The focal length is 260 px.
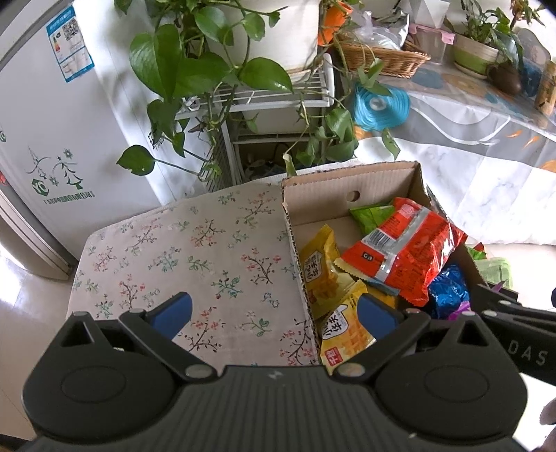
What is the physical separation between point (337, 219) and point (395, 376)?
0.304m

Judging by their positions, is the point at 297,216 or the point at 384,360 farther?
the point at 297,216

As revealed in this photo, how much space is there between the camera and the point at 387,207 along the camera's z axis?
32.8 centimetres

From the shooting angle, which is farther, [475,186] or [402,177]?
[475,186]

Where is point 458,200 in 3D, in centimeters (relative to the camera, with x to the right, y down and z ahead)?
(43.2, -7.9, 49.5)

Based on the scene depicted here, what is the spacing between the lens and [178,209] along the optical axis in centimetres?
43.0

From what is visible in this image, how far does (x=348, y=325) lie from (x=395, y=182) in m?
0.215

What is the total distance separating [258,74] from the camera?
0.255 meters

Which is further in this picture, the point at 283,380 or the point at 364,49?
the point at 364,49

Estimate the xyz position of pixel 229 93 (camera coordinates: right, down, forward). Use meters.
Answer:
(-0.062, -0.188, 0.308)

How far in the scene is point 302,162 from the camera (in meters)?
0.397

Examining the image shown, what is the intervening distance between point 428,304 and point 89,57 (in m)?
0.487

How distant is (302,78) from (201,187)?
1.167 feet

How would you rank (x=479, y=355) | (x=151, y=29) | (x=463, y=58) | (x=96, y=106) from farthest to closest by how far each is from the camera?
(x=463, y=58), (x=151, y=29), (x=96, y=106), (x=479, y=355)

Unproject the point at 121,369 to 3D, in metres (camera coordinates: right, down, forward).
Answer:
(-0.041, 0.036, 0.053)

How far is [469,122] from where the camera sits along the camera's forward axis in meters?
0.342

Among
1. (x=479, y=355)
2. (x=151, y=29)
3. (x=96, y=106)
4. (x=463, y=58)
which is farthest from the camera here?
(x=463, y=58)

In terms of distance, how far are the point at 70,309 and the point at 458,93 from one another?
803 millimetres

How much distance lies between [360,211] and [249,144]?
1.900 feet

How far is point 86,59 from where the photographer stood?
0.207 metres

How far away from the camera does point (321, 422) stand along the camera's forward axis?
0.139 feet

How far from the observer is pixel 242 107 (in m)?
0.317

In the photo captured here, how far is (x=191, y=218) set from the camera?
41.2 cm
